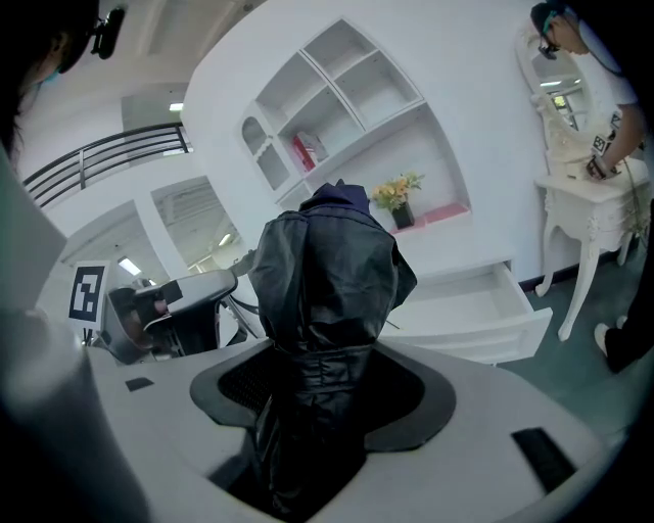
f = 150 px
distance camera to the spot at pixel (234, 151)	122.2 centimeters
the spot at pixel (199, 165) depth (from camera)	153.3 centimeters
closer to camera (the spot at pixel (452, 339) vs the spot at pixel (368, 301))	the spot at pixel (368, 301)
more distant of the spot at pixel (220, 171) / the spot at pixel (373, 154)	the spot at pixel (220, 171)
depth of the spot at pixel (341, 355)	8.5 centimeters
